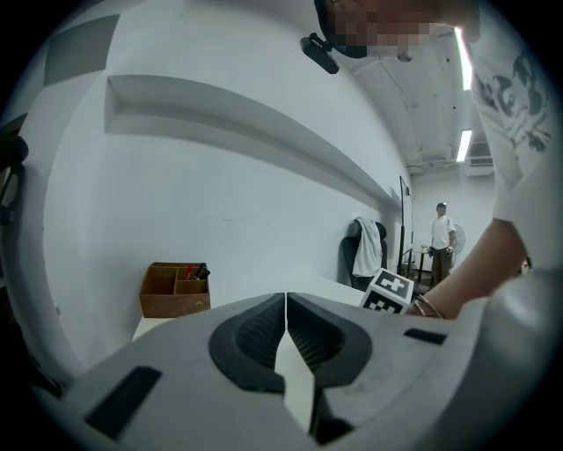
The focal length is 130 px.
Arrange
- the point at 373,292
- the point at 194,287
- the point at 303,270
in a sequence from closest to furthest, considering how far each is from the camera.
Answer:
the point at 373,292, the point at 194,287, the point at 303,270

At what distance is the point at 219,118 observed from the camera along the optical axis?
1.408 feet

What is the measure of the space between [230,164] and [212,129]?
162mm

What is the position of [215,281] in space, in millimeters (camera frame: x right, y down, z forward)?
(-269, 225, 473)

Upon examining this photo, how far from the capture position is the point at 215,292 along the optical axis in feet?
1.424

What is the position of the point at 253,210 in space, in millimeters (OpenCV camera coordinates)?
(-121, -63, 549)

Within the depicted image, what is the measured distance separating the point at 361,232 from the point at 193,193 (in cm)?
101.7

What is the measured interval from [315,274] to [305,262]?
0.424 feet

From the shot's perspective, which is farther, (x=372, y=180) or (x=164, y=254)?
(x=372, y=180)

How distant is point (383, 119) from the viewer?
1.168m

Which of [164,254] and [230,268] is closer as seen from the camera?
[164,254]

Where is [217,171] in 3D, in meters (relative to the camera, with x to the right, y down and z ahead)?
(-0.246, -0.205, 0.456)

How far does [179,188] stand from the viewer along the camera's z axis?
388mm

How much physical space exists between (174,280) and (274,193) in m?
0.508

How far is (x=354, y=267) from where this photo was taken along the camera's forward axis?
829 mm

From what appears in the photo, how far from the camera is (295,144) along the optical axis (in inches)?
25.22

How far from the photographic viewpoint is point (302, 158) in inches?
26.45

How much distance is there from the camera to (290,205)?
64.9 centimetres

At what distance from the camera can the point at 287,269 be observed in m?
0.665

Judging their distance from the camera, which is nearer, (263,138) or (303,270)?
(263,138)

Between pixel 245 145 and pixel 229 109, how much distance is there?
177mm

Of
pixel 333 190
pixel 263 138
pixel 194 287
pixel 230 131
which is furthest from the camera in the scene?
pixel 333 190

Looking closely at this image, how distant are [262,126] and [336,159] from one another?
0.497 metres
